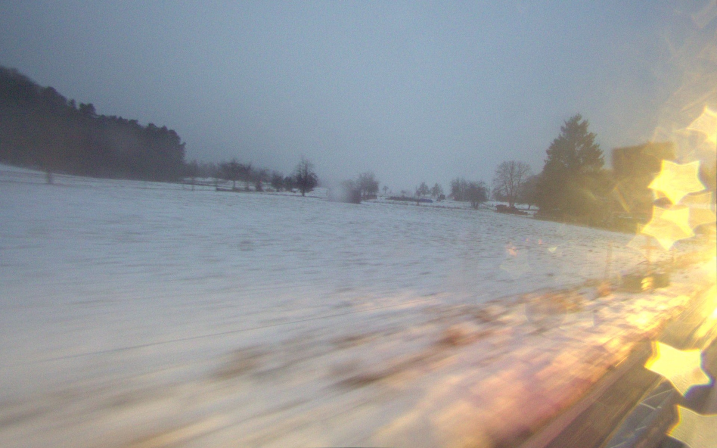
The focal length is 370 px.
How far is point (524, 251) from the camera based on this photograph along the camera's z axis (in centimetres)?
1650

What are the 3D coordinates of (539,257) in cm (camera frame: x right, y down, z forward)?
(761, 148, 1514)

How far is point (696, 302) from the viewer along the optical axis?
272 inches

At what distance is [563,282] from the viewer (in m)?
9.94

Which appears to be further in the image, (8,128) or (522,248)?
(8,128)

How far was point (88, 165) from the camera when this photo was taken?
138ft

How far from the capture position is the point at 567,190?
2485 inches

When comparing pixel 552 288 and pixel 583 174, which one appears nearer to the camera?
pixel 552 288

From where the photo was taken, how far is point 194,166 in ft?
227

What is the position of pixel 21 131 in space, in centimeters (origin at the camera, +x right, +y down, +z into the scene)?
(-3620, -920, 4035)

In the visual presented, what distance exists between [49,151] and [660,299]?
50.9 meters

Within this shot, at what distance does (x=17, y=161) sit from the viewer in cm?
3796

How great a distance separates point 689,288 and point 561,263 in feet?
18.1

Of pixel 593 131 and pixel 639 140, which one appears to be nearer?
pixel 639 140

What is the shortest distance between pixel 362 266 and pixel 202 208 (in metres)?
18.1

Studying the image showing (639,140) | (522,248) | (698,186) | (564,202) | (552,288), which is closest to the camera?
(552,288)

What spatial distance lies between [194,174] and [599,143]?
7086 centimetres

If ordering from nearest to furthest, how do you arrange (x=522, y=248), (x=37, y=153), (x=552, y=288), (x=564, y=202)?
(x=552, y=288) < (x=522, y=248) < (x=37, y=153) < (x=564, y=202)

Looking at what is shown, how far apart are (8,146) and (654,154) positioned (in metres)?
51.7

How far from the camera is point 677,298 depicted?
23.3 feet

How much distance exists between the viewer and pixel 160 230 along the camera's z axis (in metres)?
12.4

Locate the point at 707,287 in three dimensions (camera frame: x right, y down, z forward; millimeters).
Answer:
(8210, 1521, 8608)

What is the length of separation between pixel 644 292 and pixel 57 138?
1948 inches
